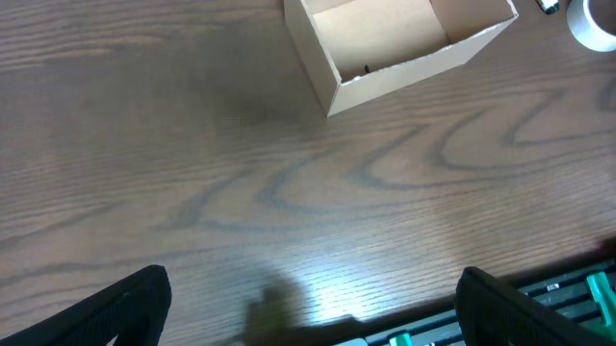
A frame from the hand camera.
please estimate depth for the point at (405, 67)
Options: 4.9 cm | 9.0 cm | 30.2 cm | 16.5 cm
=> 30.2 cm
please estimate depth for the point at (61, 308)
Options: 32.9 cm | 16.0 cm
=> 32.9 cm
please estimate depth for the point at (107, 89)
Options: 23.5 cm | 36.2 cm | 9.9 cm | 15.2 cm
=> 36.2 cm
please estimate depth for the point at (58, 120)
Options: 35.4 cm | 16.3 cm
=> 35.4 cm
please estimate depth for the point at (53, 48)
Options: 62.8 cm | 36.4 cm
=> 36.4 cm
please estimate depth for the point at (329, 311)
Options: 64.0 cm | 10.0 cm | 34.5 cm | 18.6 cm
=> 34.5 cm
